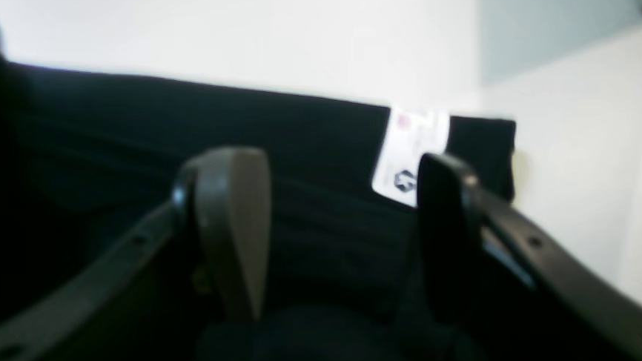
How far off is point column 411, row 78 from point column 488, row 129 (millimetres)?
My estimate is 54 mm.
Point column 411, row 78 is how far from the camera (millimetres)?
241 mm or so.
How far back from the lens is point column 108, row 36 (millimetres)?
Roughly 218 mm.
